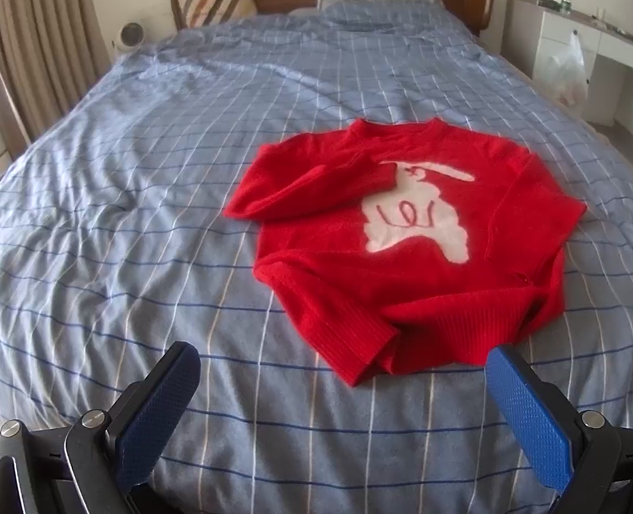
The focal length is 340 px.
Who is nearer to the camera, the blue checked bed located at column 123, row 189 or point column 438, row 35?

blue checked bed located at column 123, row 189

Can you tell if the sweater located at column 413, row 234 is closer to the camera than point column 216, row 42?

Yep.

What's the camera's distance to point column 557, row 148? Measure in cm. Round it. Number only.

49

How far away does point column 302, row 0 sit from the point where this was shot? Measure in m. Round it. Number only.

1.46

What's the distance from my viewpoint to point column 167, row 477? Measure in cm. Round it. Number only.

24

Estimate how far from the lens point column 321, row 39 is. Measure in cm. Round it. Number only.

110

